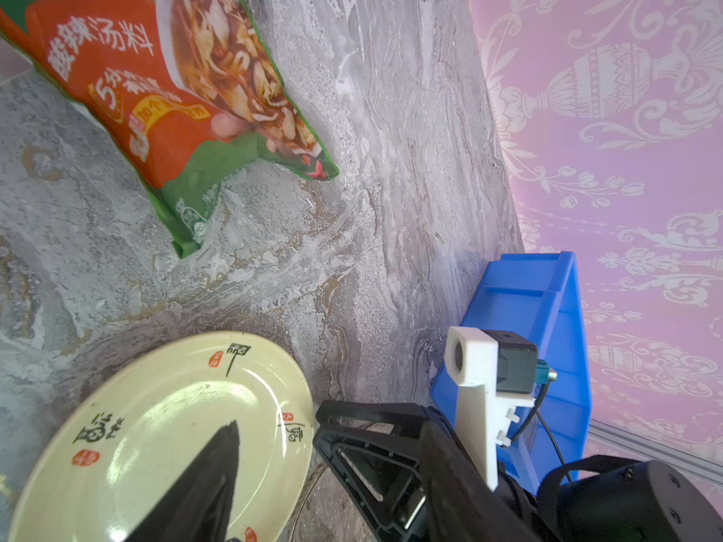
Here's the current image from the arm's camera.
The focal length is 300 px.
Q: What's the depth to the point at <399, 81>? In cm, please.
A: 29.0 centimetres.
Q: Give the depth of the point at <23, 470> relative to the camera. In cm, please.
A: 11.8 centimetres.
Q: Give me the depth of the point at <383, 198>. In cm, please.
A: 28.4 centimetres.
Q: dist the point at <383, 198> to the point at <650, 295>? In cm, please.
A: 55.9 centimetres.
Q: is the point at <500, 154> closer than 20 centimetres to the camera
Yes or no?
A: No.
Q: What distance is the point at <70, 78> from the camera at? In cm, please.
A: 9.3 centimetres.
